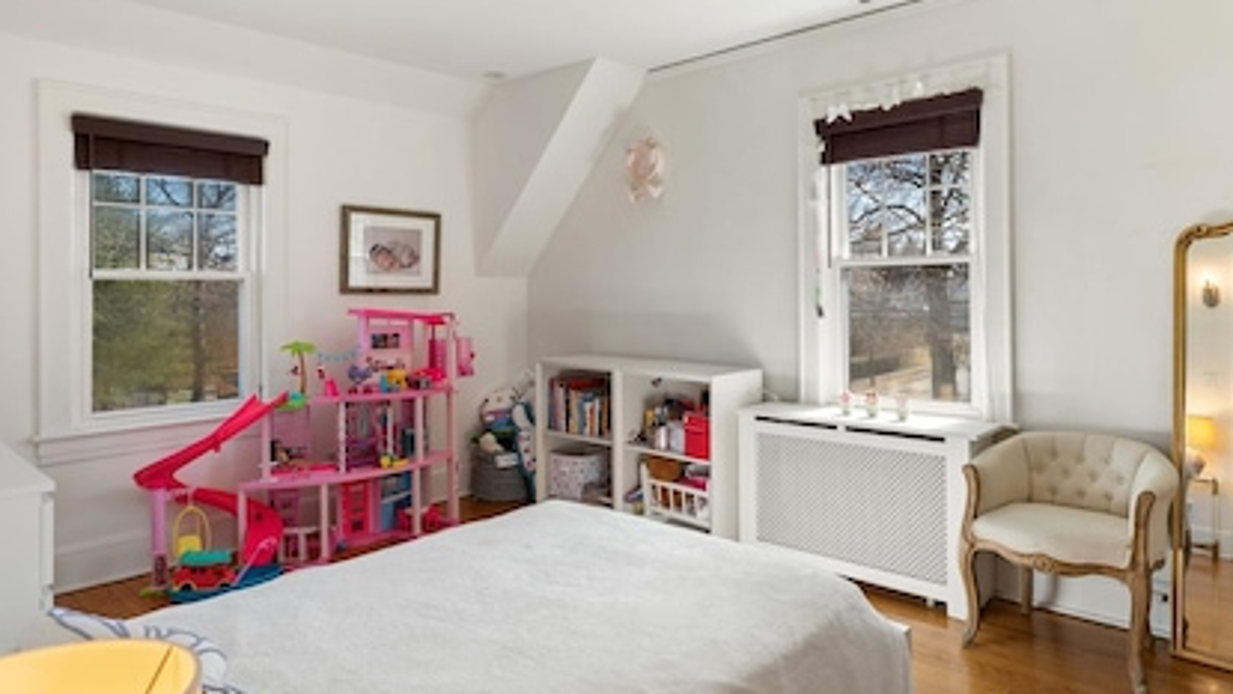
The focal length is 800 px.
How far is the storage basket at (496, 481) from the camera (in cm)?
469.1
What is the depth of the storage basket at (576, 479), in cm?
437.5
